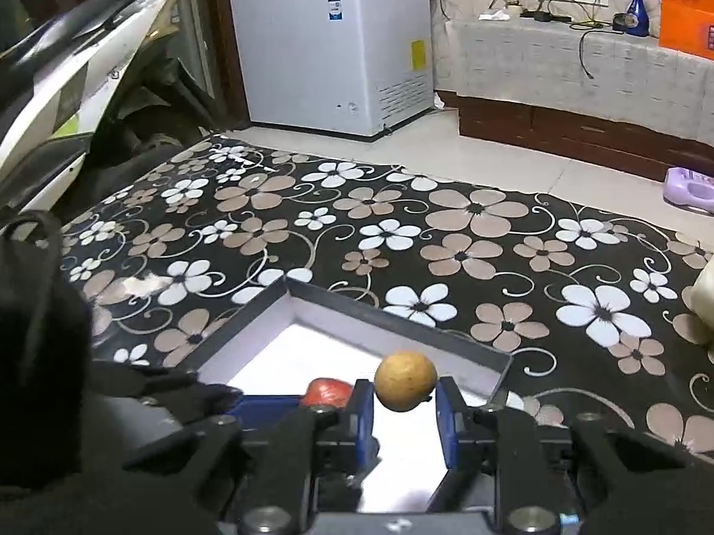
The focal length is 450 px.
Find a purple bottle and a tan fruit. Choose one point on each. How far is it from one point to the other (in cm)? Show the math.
Purple bottle: pixel (689, 189), depth ≈ 125.7 cm
Tan fruit: pixel (405, 378), depth ≈ 14.0 cm
Difference in the image plane ≈ 100.9 cm
Depth difference = 125.7 - 14.0 = 111.7 cm
Distance = sqrt(difference in the image plane^2 + depth difference^2) = sqrt(100.9^2 + 111.7^2) = 150.5 cm
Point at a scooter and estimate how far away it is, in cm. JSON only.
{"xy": [88, 101], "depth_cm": 84.8}
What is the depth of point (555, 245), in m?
0.396
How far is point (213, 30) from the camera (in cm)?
188.1
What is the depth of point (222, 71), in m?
2.018
